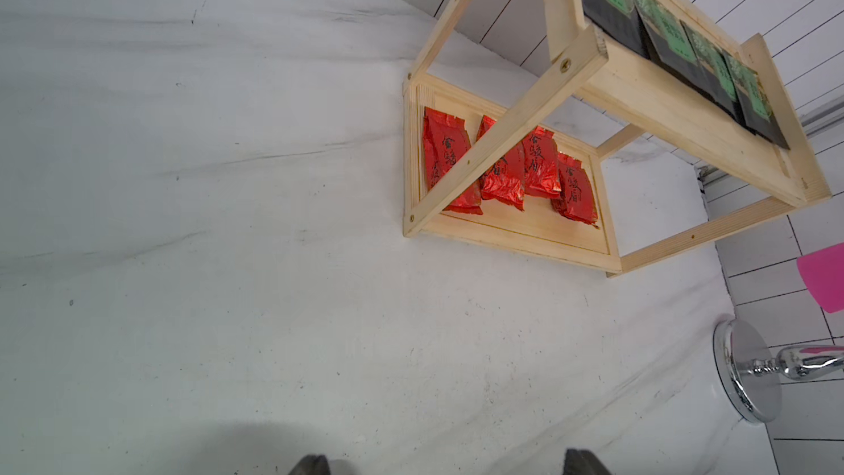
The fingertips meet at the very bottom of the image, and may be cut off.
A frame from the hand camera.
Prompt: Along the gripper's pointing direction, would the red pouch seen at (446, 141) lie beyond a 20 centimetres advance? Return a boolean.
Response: True

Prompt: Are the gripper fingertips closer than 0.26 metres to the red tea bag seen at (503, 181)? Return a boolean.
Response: False

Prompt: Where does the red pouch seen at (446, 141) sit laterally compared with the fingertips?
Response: About 1.1 centimetres to the right, I think.

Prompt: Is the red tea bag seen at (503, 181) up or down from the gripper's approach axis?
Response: It's down in the gripper's frame.

